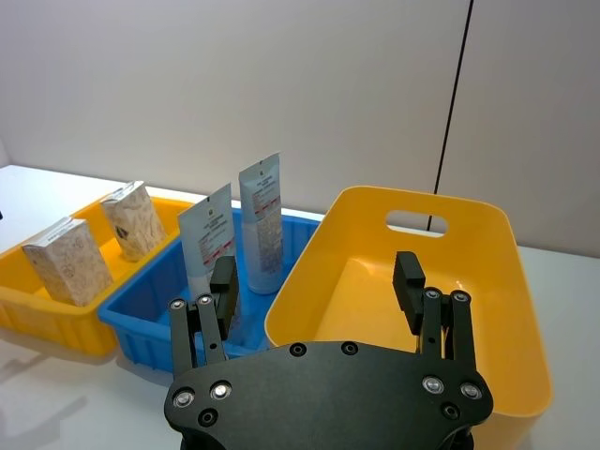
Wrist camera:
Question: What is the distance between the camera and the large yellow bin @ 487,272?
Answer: 40.0 cm

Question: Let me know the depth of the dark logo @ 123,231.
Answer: 48.0 cm

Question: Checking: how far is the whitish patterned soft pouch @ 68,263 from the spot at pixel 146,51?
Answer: 39.8 cm

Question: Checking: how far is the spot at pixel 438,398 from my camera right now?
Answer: 10.3 cm

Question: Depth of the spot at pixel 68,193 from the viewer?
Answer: 71.1 cm

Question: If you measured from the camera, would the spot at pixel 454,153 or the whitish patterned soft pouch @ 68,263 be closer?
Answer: the whitish patterned soft pouch @ 68,263

